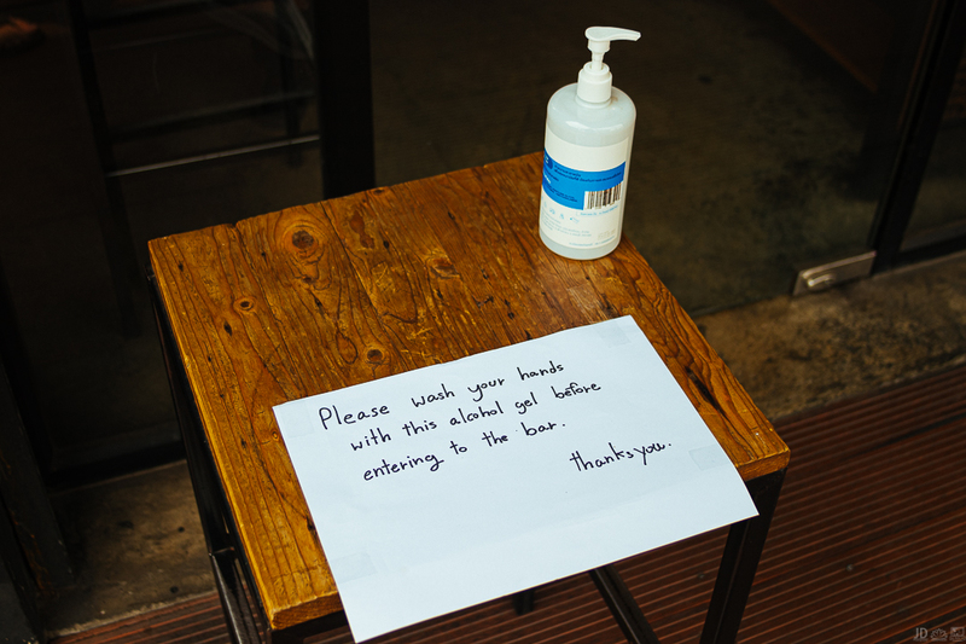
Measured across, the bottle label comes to 6.7 cm.
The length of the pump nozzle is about 6.1 cm.
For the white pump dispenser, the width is 6.8 cm.
